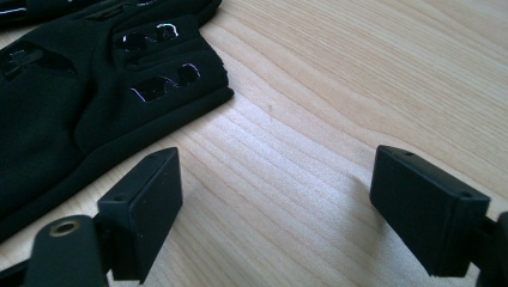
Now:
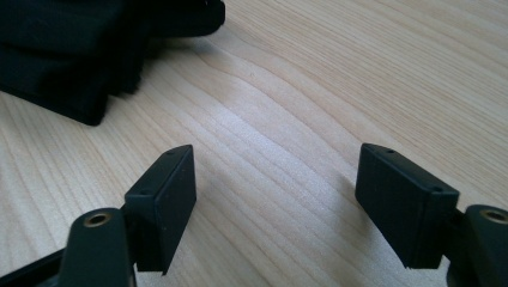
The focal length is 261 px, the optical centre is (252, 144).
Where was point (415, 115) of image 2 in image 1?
[335, 50]
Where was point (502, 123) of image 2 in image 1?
[409, 54]
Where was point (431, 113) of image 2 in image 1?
[350, 48]
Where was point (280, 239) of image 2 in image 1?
[210, 147]
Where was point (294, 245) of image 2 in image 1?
[221, 151]
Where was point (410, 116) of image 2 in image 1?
[331, 51]
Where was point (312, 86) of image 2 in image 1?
[247, 32]
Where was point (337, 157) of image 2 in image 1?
[264, 84]
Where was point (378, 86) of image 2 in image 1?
[305, 29]
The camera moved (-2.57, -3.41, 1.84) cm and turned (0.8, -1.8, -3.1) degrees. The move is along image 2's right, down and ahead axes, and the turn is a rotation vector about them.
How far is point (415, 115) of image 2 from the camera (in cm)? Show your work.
Match in image 1: (335, 50)
Lens distortion: small
With the camera's turn undone = (335, 50) rotated by (-0.8, 1.8, 3.1) degrees = (349, 58)
Parallax in x = 349 - 415 = -66 px
Pixels from centre = 349 - 252 = 97 px
Depth = (focal length * move right - pixels from centre * move ahead) / parallax = (261 * (-2.57) - 97 * 1.84) / (-66) = (-670.77 - 178.48) / (-66) = -849.25 / (-66) = 12.9 cm
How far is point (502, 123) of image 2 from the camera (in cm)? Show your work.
Match in image 1: (409, 54)
Lens distortion: small
With the camera's turn undone = (409, 54) rotated by (-0.8, 1.8, 3.1) degrees = (424, 65)
Parallax in x = 424 - 502 = -78 px
Pixels from centre = 424 - 252 = 172 px
Depth = (focal length * move right - pixels from centre * move ahead) / parallax = (261 * (-2.57) - 172 * 1.84) / (-78) = (-670.77 - 316.48) / (-78) = -987.25 / (-78) = 12.7 cm
